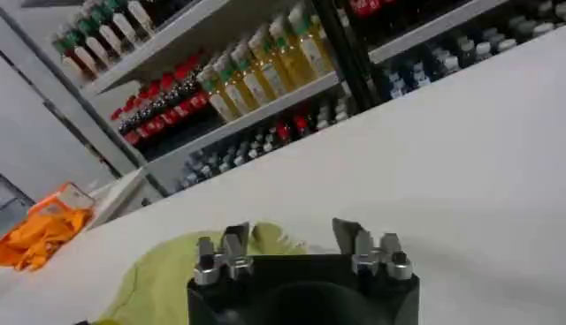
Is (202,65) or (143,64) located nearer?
(202,65)

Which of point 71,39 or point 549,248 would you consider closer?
point 549,248

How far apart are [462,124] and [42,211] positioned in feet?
3.38

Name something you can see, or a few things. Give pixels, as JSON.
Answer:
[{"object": "shirt", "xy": [160, 274]}]

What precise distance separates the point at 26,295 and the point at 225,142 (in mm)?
871

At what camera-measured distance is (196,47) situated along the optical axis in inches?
47.92

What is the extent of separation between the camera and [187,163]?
140.0cm

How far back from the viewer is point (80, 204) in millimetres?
835

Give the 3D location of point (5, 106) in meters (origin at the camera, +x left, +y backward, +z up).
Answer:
(1.569, -1.623, 0.346)

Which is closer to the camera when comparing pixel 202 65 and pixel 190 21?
pixel 190 21

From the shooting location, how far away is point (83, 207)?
838 mm

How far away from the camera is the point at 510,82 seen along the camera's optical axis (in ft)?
1.02

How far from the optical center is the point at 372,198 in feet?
0.92

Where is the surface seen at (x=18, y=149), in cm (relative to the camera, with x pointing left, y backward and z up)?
(153.4, -165.6, 10.6)

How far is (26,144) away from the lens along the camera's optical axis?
5.514 ft

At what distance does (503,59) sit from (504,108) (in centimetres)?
10.9

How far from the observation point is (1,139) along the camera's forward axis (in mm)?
1608

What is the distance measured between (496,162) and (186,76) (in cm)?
97.6
